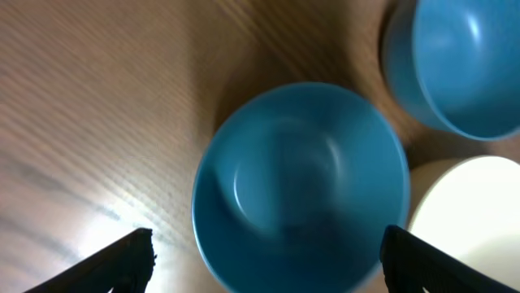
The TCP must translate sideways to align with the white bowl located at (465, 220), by 24 centimetres to the right.
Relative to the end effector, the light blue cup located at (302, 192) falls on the right.
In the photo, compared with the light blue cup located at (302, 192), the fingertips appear lower.
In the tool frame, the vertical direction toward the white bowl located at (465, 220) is down.
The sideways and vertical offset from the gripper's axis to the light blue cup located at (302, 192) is 4 centimetres to the right and 8 centimetres down.
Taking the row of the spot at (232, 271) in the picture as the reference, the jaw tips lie above it.
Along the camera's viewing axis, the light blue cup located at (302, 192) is 26 centimetres out.
